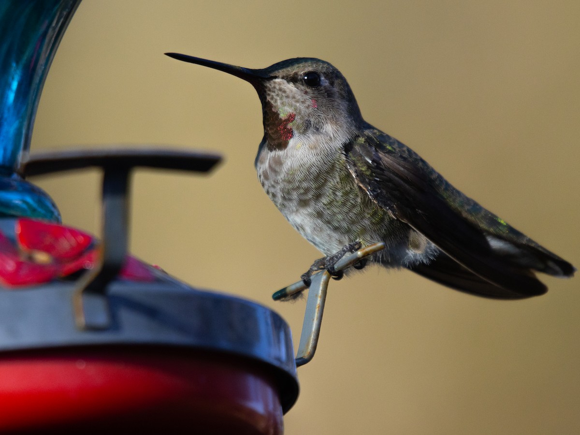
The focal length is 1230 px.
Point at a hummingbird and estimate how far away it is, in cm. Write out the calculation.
Location: (377, 189)
Opposite edges: (168, 52), (542, 293)
Apparent span = √((542 − 168)² + (293 − 52)²) = 445 px
Physical span ≈ 9.2 cm
Depth = focal length × physical span / apparent span = 1230 × 9.2 / 445 = 25.4 cm
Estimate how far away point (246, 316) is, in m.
0.137
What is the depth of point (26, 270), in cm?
13.5
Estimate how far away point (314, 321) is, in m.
0.166
